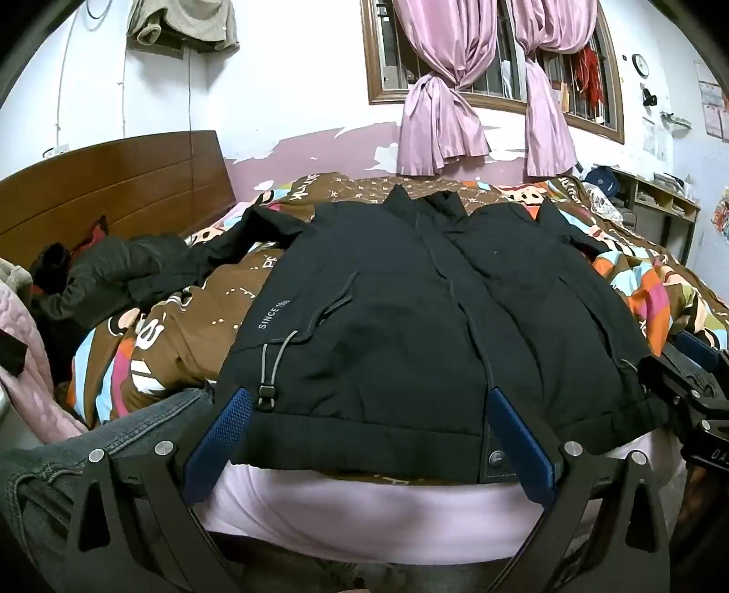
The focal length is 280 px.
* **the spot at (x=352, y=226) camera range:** 15.0 inches
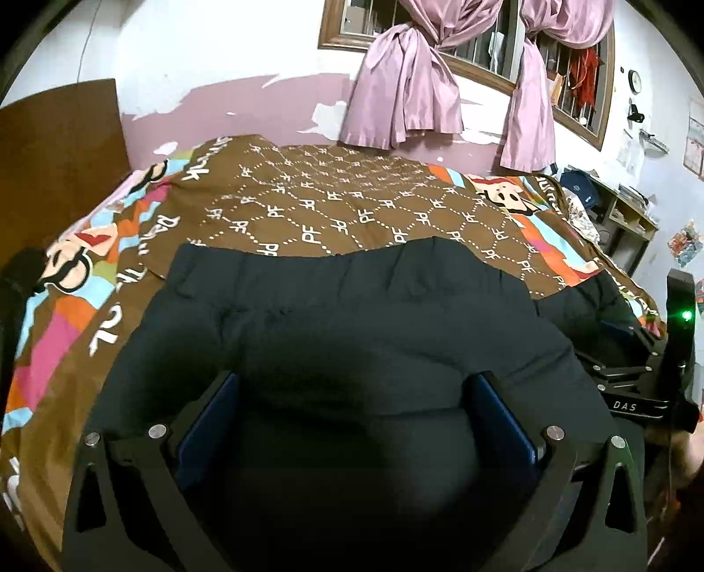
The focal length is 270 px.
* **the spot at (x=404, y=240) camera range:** 16.9 inches
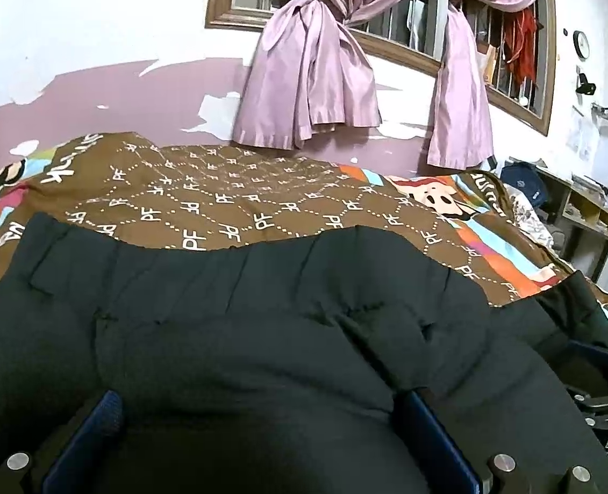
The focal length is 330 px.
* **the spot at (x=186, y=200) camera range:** 18.1 inches
